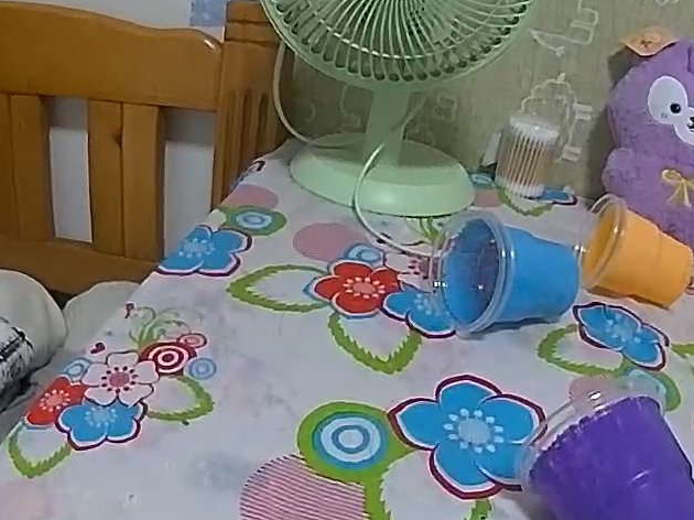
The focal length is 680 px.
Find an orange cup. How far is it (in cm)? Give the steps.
Position in the image: (638, 251)
Opposite edges: (621, 298), (653, 222)
Apparent size = sqrt((653 - 621)**2 + (298 - 222)**2) = 82 px
Physical size ~ 6.3 cm
Distance = focal length * physical size / apparent size = 680 * 6.3 / 82 = 52.2 cm
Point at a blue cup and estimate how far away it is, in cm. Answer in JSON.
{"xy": [511, 273], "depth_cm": 39.7}
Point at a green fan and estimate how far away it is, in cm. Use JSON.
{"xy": [401, 18], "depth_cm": 44.4}
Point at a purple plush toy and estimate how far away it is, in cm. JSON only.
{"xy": [682, 139], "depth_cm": 57.2}
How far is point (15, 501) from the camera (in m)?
0.257
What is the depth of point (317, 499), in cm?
29.7
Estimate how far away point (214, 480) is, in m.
0.294
